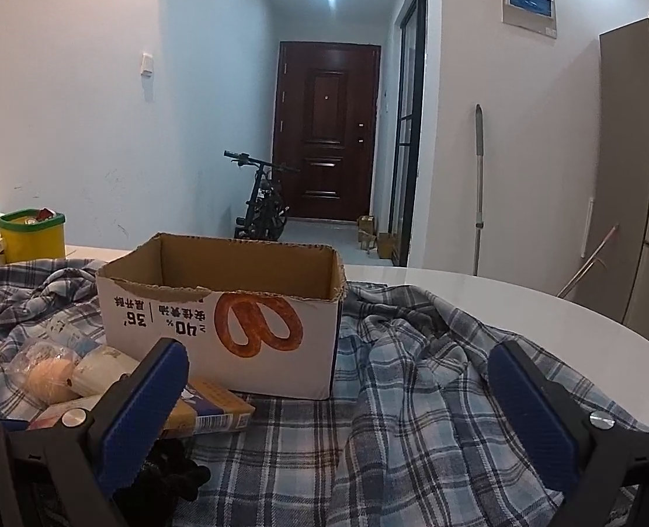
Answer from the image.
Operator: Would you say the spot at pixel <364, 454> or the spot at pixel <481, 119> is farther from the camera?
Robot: the spot at pixel <481, 119>
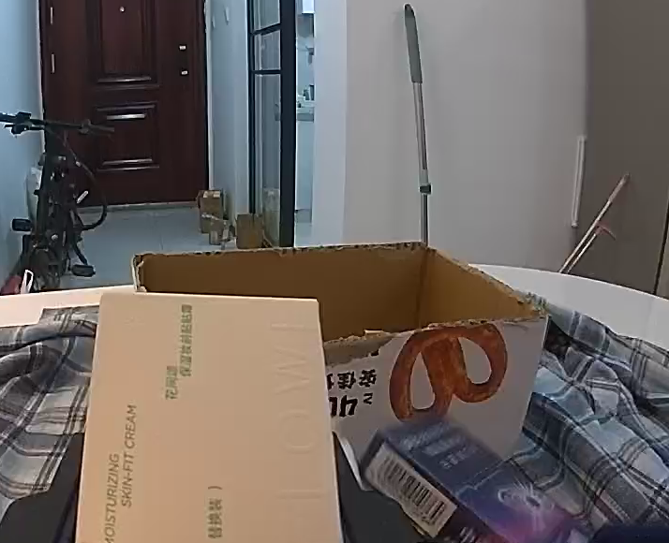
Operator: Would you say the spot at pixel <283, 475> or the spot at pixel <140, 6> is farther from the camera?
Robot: the spot at pixel <140, 6>
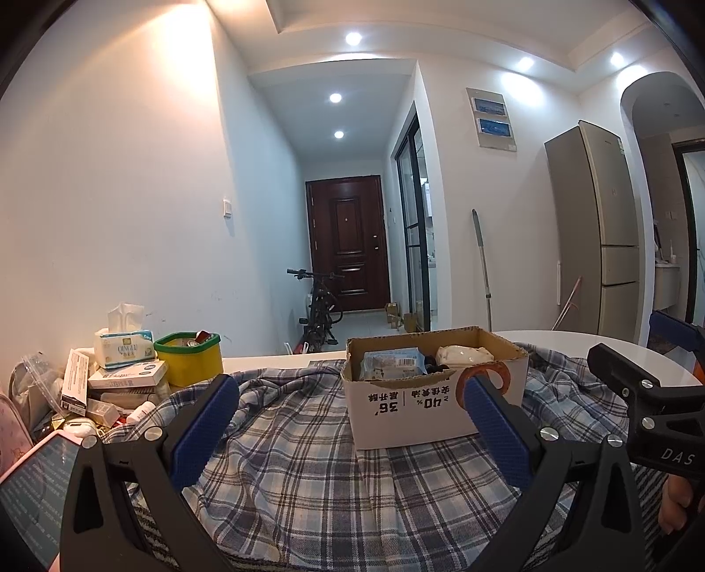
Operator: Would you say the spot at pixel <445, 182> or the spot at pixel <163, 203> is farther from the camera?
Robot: the spot at pixel <445, 182>
